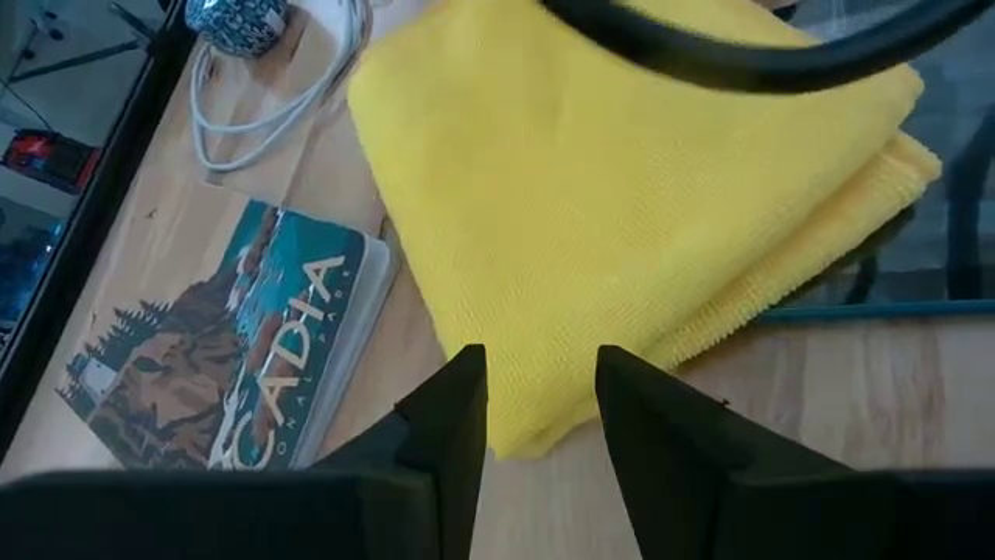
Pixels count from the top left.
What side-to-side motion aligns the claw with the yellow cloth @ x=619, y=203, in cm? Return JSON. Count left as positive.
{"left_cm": -2.8}
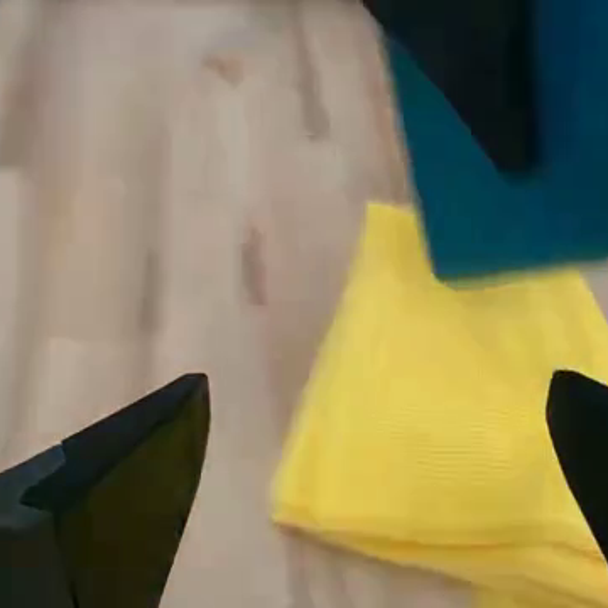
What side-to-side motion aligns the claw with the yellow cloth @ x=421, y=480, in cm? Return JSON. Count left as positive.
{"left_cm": -2.1}
